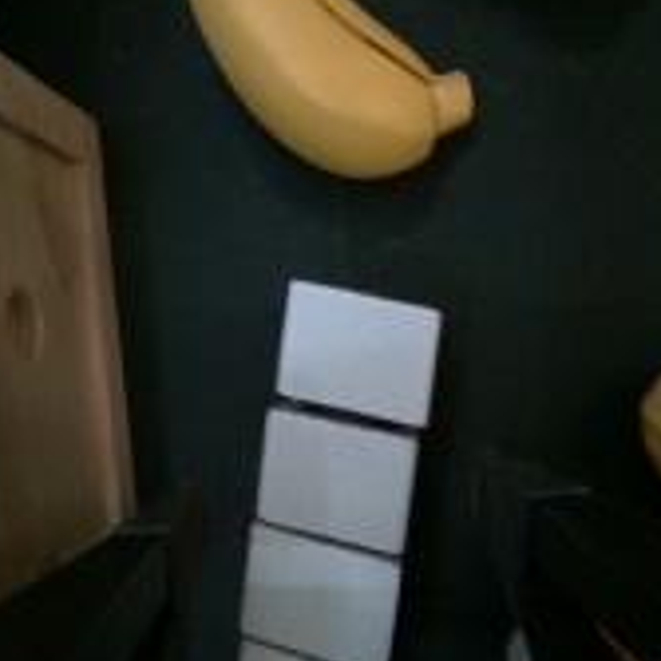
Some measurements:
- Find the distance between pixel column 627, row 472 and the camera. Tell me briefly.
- Around 172 millimeters.
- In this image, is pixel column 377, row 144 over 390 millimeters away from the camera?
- No.
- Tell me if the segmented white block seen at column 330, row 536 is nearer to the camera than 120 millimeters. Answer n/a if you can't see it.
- No.
